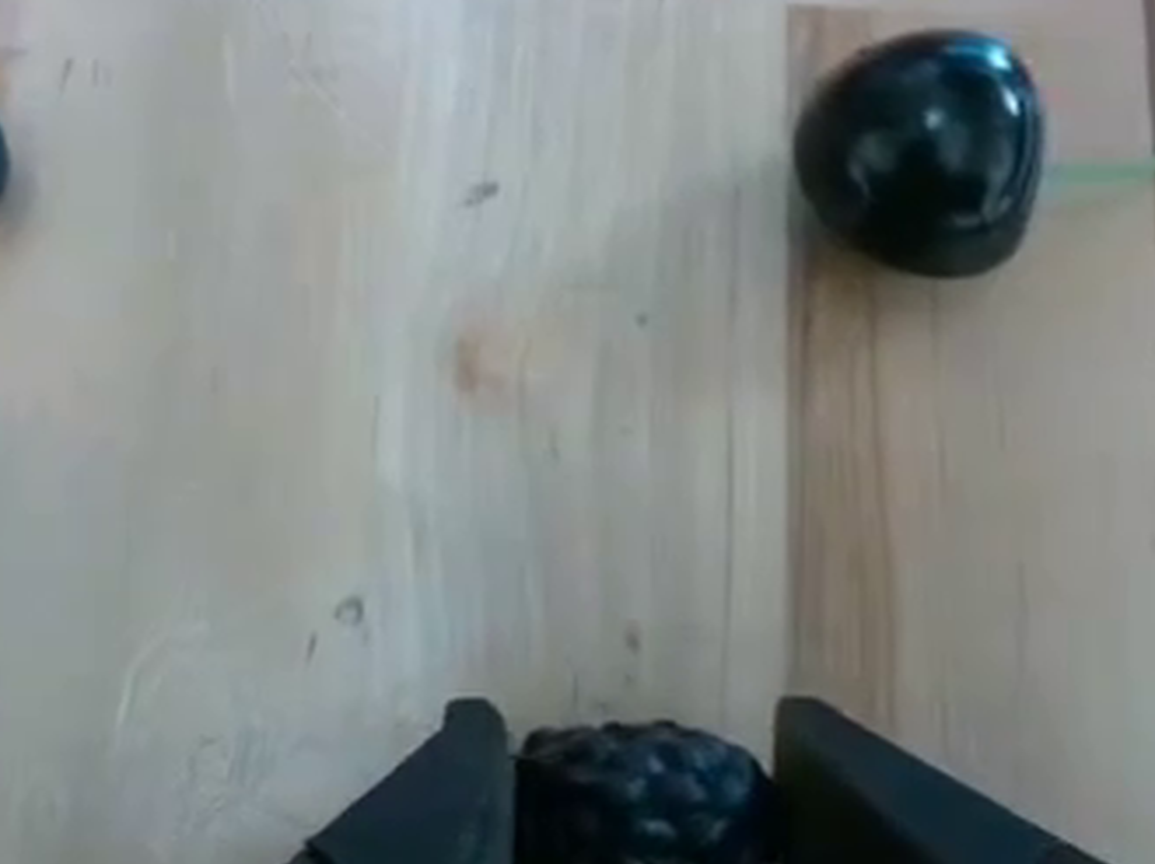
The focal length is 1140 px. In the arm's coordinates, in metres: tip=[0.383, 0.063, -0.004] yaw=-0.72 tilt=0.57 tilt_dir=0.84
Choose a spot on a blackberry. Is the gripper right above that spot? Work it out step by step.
Blackberry: at (645, 848)
Going straight down, the gripper lands at: (667, 767)
Error right in the picture ~ -0.003 m
Error up in the picture ~ -0.007 m
Picture right, in the arm's axes = (cos(yaw), sin(yaw)) = (cos(-0.72), sin(-0.72)) = (0.752, -0.659)
Picture up, in the arm's axes = (-sin(yaw), cos(yaw)) = (0.659, 0.752)
Move = error right * picture right + error up * picture up = -0.003 * (0.752, -0.659) + (-0.007) * (0.659, 0.752) = (-0.007, -0.003) m
Target = tip + move = (0.383, 0.063) + (-0.007, -0.003) = (0.376, 0.060) m
Distance to move = sqrt((-0.007)**2 + (-0.003)**2) = 0.008 m
Lined up (within 0.02 m)? 0.008 < 0.02, so yes
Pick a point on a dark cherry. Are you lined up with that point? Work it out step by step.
Dark cherry: at (922, 152)
Going straight down, the gripper lands at: (667, 767)
Error right in the picture ~ 0.024 m
Error up in the picture ~ 0.059 m
Picture right, in the arm's axes = (cos(yaw), sin(yaw)) = (cos(-0.72), sin(-0.72)) = (0.752, -0.659)
Picture up, in the arm's axes = (-sin(yaw), cos(yaw)) = (0.659, 0.752)
Move = error right * picture right + error up * picture up = 0.024 * (0.752, -0.659) + 0.059 * (0.659, 0.752) = (0.057, 0.029) m
Target = tip + move = (0.383, 0.063) + (0.057, 0.029) = (0.440, 0.092) m
Distance to move = sqrt(0.057**2 + 0.029**2) = 0.064 m
Lined up (within 0.02 m)? 0.064 >= 0.02, so no
